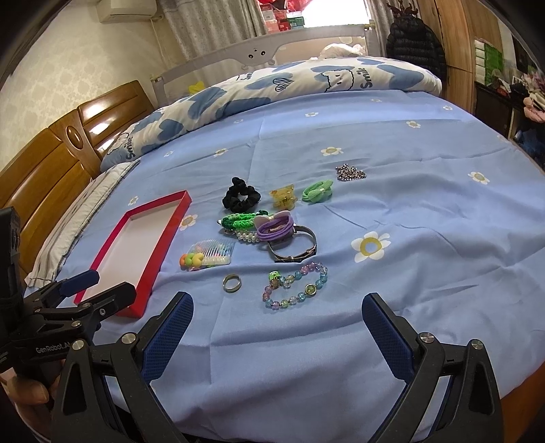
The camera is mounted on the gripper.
Q1. Say which is nearer to the lens: point <107, 178> or point <407, 106>.
A1. point <407, 106>

Q2. Compared to point <336, 124>, how much farther from the lens is point <273, 72> (mm)?
A2. 319

Q3. What's the distance from my viewpoint to point <264, 80> (mm)?
A3. 806

Q4. distance from camera to point <329, 209> (mm)?
A4. 297

Q5. camera to point <258, 363> distance pls
Give it in mm.
A5. 166

Q6. Point <329, 209> is how far from point <258, 363> (mm)?
A6. 223

